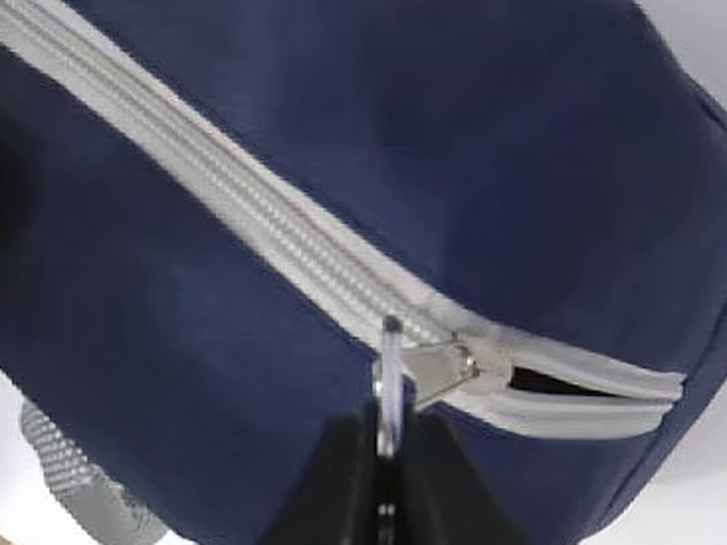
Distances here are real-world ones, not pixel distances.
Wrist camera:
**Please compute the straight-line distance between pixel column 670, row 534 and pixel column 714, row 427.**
That's roughly 0.042 m.

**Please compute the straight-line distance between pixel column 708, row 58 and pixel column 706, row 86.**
That's roughly 0.010 m.

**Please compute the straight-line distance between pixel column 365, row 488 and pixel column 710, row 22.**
That's roughly 0.313 m.

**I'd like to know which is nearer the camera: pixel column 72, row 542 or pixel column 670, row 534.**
That would be pixel column 670, row 534.

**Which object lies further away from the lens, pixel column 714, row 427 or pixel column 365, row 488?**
Pixel column 714, row 427, it's more distant.

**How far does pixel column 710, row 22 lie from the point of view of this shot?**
Somewhere near 0.359 m.

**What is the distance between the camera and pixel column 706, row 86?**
The camera is 0.358 m from pixel column 706, row 86.

